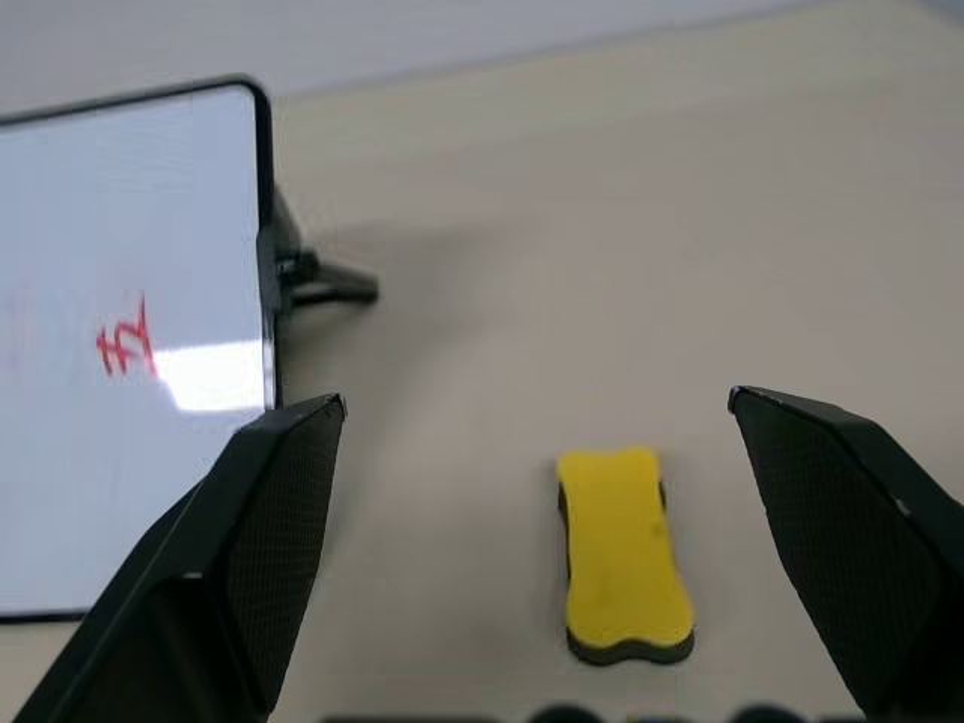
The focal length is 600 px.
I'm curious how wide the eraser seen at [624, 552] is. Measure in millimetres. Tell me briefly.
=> The physical width of the eraser seen at [624, 552] comes out to 34 millimetres.
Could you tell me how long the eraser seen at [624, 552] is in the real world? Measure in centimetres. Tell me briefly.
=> The span of the eraser seen at [624, 552] along its longest direction is 6.7 centimetres.
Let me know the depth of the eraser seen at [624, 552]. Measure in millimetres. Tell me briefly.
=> From where the picture was taken, the eraser seen at [624, 552] is about 190 millimetres away.
